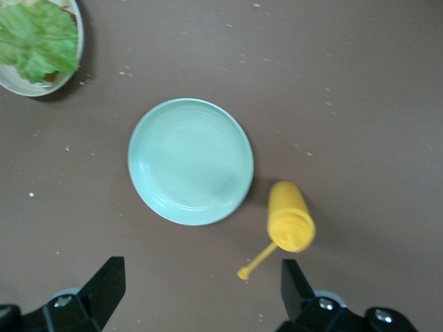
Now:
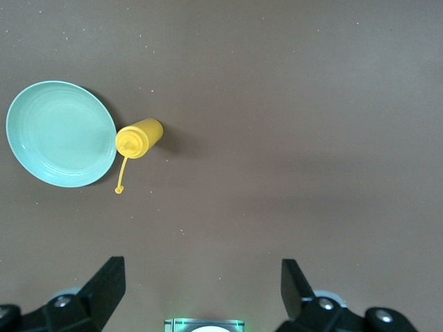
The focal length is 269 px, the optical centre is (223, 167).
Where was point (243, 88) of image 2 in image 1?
[421, 195]
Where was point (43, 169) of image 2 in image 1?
[147, 186]
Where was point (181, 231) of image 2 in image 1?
[259, 316]
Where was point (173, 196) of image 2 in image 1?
[271, 275]
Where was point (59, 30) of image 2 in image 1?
[238, 50]
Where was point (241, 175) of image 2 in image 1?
[364, 290]
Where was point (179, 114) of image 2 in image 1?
[327, 192]
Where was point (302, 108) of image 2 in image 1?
out of view
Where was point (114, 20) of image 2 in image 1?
[305, 62]
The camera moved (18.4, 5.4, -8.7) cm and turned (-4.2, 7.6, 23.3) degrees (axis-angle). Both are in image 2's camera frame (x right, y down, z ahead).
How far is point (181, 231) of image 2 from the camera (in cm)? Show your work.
In image 1: (259, 316)
Lens distortion: small
Without the rotation = (259, 316) rotated by (4.2, -7.6, -23.3) degrees = (272, 271)
Disparity in x = 272 - 181 = 91 px
Pixels from centre = 272 - 223 = 49 px
Depth = (focal length · move right - pixels from centre · move ahead) / disparity = (269 · 18.4 - 49 · (-8.7)) / 91 = (4949.6 - (-426.3)) / 91 = 5375.9 / 91 = 59.1 cm
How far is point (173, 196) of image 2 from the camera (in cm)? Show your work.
In image 1: (271, 275)
Lens distortion: small
Without the rotation = (271, 275) rotated by (4.2, -7.6, -23.3) degrees = (268, 232)
Disparity in x = 268 - 173 = 95 px
Pixels from centre = 268 - 223 = 45 px
Depth = (focal length · move right - pixels from centre · move ahead) / disparity = (269 · 18.4 - 45 · (-8.7)) / 95 = (4949.6 - (-391.5)) / 95 = 5341.1 / 95 = 56.2 cm
